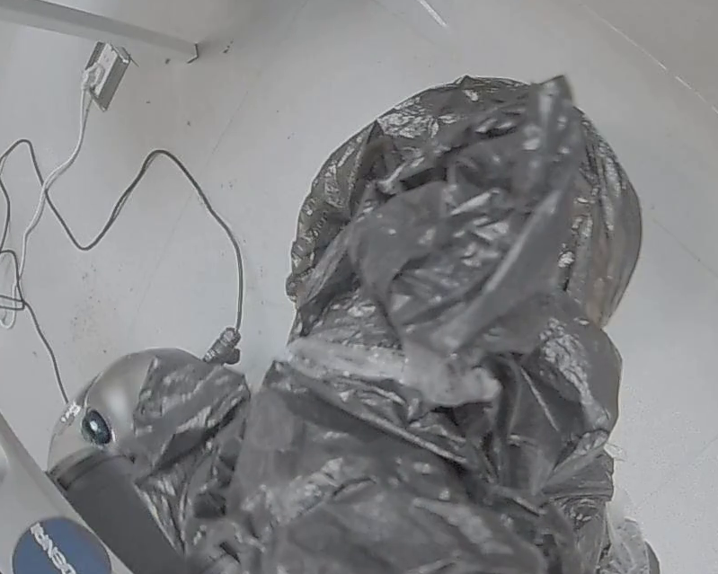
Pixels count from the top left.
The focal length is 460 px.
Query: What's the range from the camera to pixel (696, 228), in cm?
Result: Approx. 43.0 cm.
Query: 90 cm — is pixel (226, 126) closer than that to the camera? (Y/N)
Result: Y.
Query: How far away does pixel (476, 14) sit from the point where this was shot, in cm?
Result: Approx. 49.5 cm.
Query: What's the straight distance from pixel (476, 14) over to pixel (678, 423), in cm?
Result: Approx. 57.4 cm.
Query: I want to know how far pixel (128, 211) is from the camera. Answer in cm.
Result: Approx. 83.0 cm.
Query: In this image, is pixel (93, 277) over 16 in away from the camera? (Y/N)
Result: Y.
